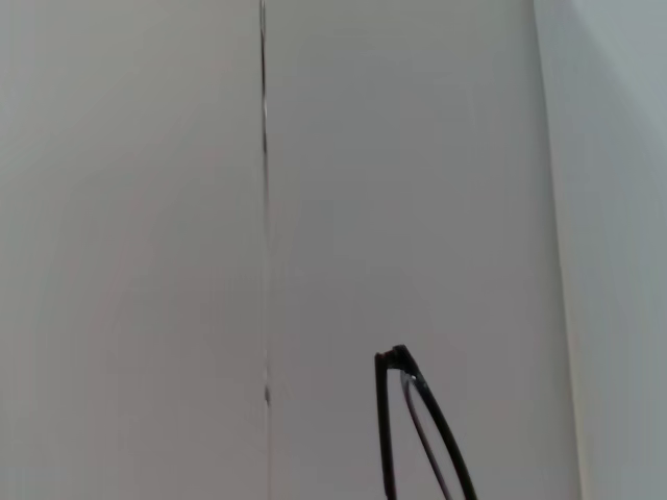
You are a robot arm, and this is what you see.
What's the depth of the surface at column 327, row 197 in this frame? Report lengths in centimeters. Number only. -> 72.7
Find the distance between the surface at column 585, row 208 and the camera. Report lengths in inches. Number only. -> 28.5
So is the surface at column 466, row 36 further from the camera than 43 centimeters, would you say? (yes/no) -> Yes
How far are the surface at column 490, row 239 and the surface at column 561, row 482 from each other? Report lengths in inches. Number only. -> 11.4
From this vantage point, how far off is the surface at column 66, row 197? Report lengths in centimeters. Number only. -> 68.4
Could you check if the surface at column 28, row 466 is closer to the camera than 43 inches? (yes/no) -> Yes
